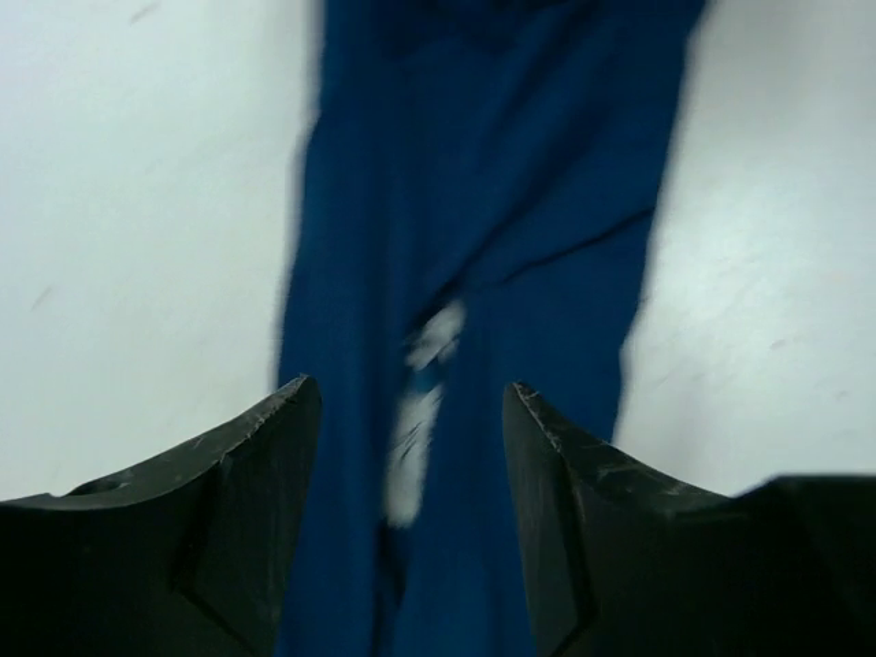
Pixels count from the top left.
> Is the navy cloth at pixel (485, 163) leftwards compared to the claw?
No
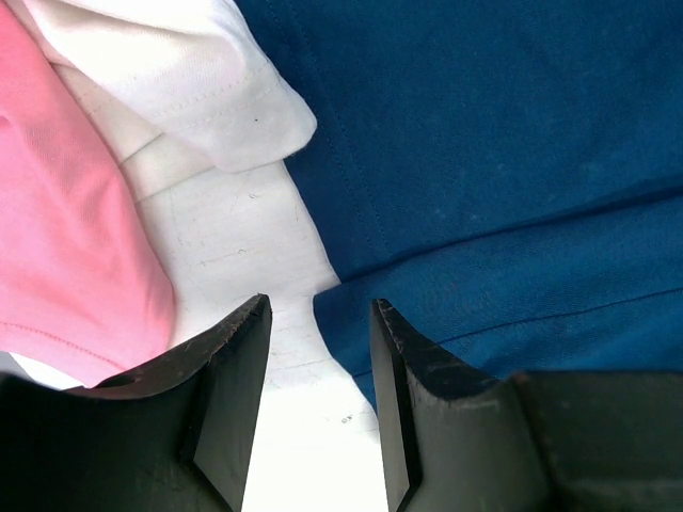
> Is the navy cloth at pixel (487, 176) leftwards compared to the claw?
No
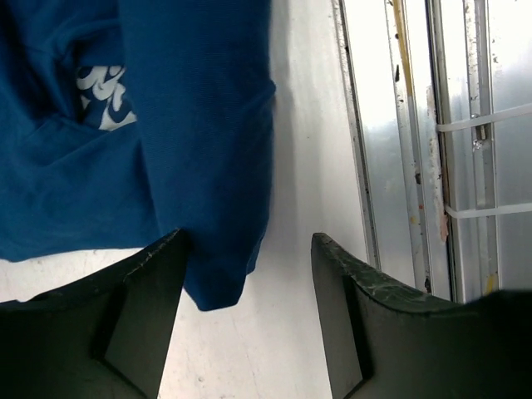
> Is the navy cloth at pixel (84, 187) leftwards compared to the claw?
Yes
